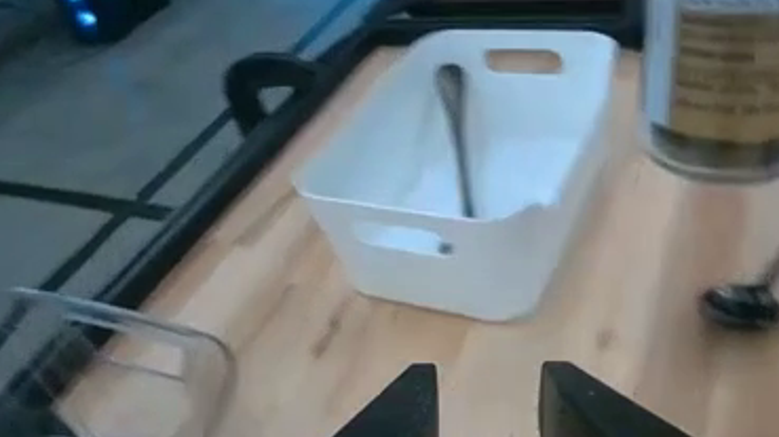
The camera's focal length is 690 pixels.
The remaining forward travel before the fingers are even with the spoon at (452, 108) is 39.6 cm.
